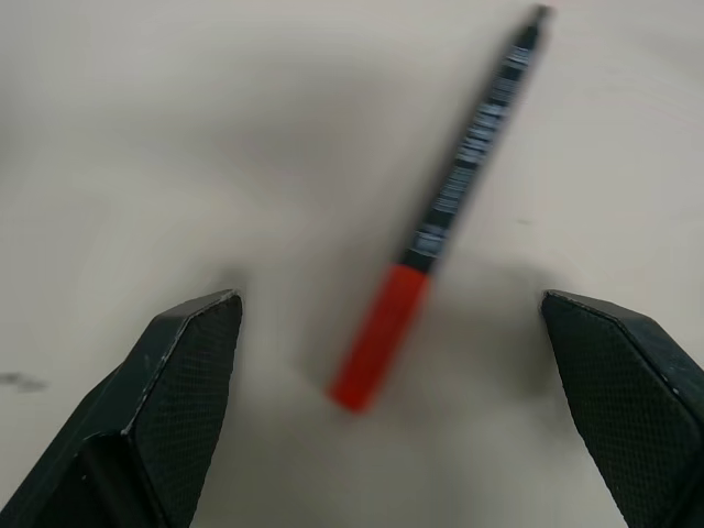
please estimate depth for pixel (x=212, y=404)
around 8.1 cm
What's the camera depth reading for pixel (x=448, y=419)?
around 9.6 cm
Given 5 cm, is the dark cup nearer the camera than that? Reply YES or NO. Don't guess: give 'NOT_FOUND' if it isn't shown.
NOT_FOUND
